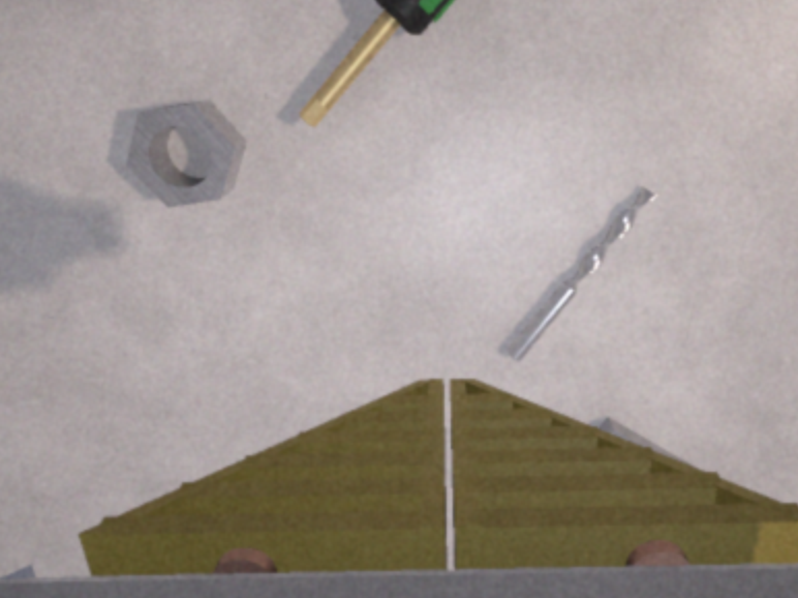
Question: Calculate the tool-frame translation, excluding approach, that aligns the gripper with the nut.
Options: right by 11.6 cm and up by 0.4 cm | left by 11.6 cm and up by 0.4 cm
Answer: left by 11.6 cm and up by 0.4 cm

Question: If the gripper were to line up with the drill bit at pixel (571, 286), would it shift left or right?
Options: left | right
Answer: right

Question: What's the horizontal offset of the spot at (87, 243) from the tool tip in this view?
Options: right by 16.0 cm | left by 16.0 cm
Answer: left by 16.0 cm

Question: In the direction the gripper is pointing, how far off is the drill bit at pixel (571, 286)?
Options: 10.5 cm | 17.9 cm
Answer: 17.9 cm

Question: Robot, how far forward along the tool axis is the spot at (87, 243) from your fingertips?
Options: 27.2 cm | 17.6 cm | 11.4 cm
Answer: 17.6 cm

